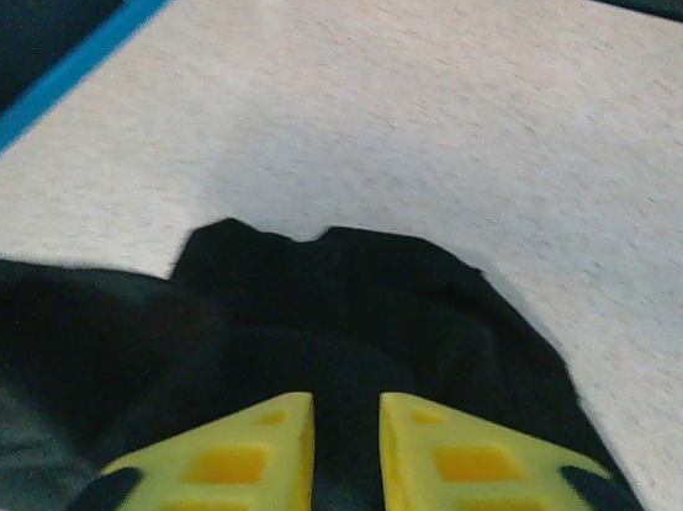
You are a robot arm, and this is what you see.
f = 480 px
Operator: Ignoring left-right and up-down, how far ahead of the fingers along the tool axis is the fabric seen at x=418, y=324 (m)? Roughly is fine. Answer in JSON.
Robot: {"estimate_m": 0.18}
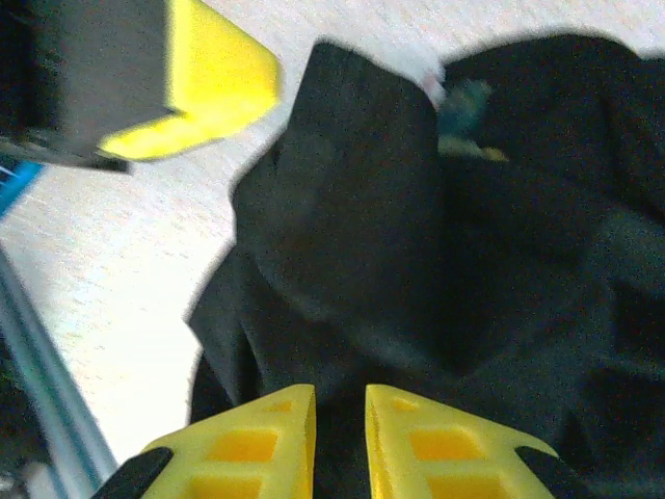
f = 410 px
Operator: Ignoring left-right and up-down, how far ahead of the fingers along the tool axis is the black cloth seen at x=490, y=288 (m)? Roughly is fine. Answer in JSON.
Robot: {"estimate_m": 0.08}
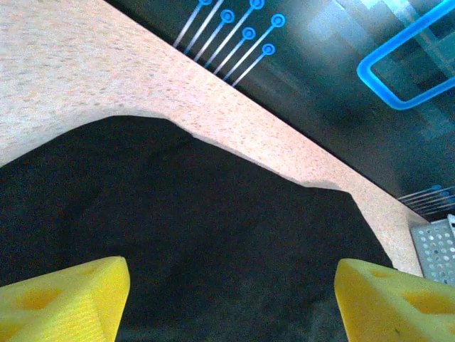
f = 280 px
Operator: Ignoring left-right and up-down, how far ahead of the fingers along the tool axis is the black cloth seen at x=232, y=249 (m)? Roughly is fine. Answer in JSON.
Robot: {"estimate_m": 0.16}
